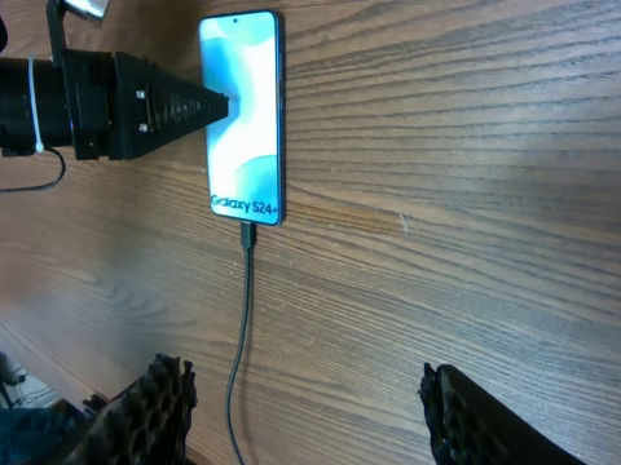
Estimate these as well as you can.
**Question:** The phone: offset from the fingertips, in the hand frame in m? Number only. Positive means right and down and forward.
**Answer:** (-0.058, -0.073, 0.266)

